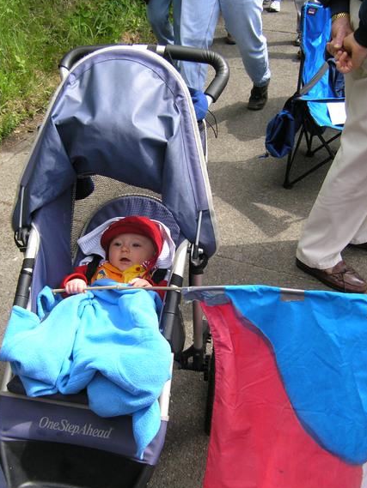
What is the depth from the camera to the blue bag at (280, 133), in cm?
397.3
